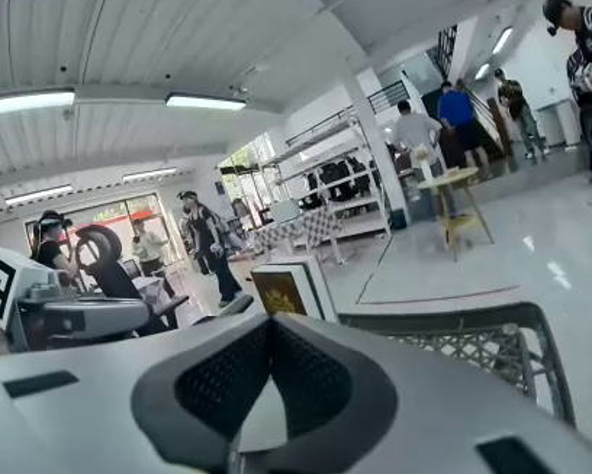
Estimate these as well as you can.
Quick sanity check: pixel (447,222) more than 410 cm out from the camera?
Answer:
No.
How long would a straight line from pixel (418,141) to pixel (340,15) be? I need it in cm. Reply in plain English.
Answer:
The estimated distance from pixel (340,15) to pixel (418,141) is 192.8 cm.
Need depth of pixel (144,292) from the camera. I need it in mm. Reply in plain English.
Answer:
Relative to the camera, pixel (144,292) sits at a depth of 1335 mm.
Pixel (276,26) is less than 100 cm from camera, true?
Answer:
No.
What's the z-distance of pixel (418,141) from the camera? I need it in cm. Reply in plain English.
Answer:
The camera is separated from pixel (418,141) by 267.2 cm.
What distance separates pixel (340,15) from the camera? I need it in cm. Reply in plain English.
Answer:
The range from the camera to pixel (340,15) is 181.2 cm.
